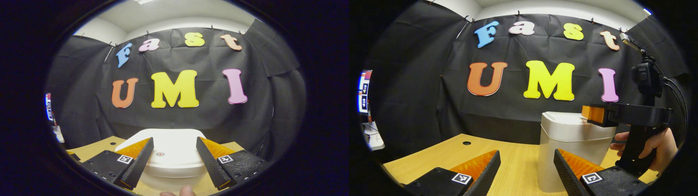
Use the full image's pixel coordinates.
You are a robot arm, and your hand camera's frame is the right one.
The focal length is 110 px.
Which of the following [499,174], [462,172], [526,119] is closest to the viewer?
[462,172]

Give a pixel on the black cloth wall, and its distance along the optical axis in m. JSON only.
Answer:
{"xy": [517, 116], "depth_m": 0.697}

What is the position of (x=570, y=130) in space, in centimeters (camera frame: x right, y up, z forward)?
(9.3, -7.3, 20.0)

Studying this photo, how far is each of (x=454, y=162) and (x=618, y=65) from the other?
1.272 meters

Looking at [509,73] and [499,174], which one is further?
[509,73]

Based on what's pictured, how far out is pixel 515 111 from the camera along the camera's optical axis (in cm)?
70.5

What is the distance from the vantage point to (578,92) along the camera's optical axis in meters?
0.704

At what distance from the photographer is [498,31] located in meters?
0.830

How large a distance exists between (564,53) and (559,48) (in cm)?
6.3

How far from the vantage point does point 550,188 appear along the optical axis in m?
0.210

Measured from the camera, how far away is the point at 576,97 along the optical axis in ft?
2.305

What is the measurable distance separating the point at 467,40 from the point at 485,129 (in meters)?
0.881

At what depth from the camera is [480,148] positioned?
51.1cm

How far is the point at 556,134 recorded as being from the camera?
0.697ft

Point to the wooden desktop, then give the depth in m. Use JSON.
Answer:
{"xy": [517, 186], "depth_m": 0.256}

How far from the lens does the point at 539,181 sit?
0.862 feet

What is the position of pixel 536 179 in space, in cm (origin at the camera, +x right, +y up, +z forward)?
(4.3, -33.6, 30.4)

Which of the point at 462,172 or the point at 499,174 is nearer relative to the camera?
the point at 462,172

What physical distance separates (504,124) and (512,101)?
17.4 cm
